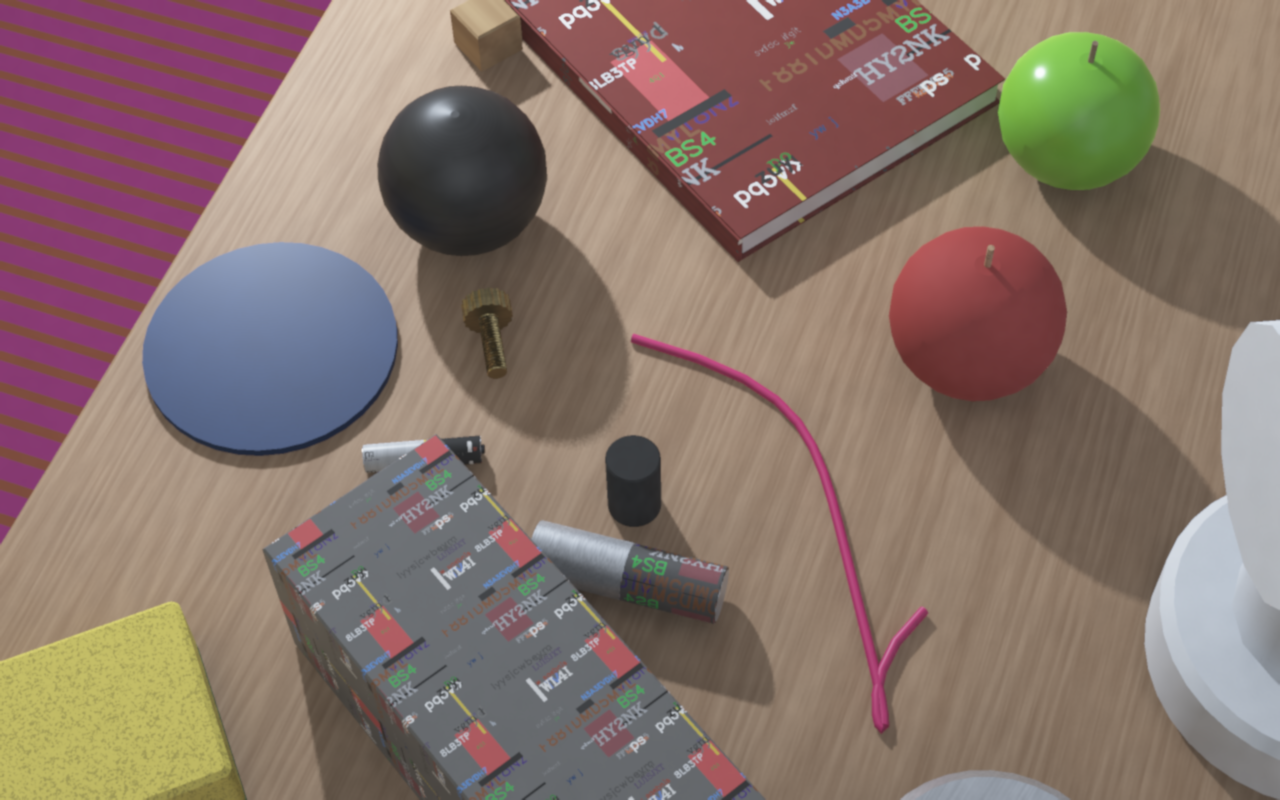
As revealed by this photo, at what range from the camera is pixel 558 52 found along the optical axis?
2.841 feet

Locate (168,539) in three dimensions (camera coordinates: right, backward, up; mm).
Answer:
(-174, -754, -51)

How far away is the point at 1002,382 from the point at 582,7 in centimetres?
26.1

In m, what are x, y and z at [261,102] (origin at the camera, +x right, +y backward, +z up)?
(-0.310, -1.680, 0.244)

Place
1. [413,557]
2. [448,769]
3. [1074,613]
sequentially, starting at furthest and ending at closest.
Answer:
[1074,613]
[413,557]
[448,769]

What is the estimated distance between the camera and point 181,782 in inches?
26.11

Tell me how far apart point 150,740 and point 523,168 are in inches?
10.12

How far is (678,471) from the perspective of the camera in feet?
2.517

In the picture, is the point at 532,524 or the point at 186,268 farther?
the point at 186,268

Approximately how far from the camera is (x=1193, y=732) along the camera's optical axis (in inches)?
27.27

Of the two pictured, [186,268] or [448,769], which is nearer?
[448,769]

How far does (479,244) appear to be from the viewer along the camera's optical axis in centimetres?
79.3

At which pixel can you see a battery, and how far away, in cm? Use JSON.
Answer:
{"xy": [635, 572], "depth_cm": 72.1}

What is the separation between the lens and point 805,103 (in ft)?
2.777

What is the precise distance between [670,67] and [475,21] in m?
0.085

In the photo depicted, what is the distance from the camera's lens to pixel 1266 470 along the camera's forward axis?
606mm

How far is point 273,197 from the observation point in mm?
843

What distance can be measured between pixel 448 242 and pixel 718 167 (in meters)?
0.117
